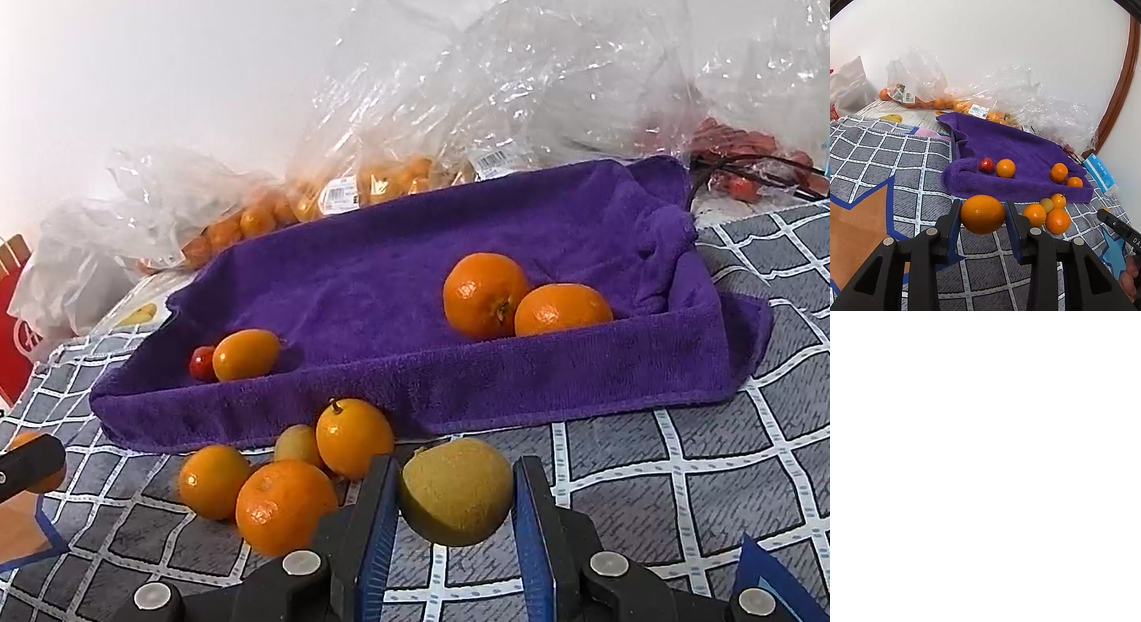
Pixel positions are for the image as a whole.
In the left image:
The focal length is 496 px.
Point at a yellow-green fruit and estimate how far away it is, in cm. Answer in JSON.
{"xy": [456, 501], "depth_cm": 10.6}
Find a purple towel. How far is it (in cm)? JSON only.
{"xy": [365, 279], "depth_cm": 34.0}
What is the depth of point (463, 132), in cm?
38.6
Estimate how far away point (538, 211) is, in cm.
34.5
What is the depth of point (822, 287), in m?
0.21
